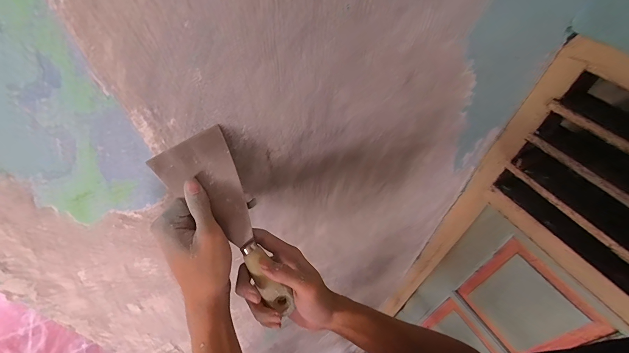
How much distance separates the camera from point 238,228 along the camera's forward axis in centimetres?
30.1

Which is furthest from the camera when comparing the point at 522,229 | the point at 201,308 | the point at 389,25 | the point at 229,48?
the point at 522,229

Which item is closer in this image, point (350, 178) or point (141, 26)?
point (141, 26)

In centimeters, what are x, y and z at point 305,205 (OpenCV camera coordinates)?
(-1.5, 4.5, 46.4)

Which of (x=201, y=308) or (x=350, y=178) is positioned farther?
(x=350, y=178)

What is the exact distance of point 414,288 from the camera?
3.987ft

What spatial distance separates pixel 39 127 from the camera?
0.693 feet

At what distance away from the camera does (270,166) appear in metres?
0.361

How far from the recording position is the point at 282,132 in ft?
1.097

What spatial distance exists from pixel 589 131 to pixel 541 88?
11.2cm

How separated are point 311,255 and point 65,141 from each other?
47.2 cm

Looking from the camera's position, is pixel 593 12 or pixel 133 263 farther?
pixel 593 12

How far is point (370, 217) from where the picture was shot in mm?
617

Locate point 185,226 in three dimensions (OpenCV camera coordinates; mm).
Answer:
(-121, 48, 277)

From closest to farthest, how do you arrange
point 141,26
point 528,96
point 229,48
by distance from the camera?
point 141,26 < point 229,48 < point 528,96

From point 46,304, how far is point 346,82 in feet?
1.375

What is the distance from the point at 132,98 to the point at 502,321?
46.56 inches

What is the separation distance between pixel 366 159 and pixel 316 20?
0.796 feet

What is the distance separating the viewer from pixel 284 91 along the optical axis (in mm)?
295

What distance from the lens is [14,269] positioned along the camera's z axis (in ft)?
0.912

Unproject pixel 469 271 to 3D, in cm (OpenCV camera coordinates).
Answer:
(52.8, 32.6, 100.2)

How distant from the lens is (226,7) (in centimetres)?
21.8

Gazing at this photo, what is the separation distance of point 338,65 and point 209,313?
271mm
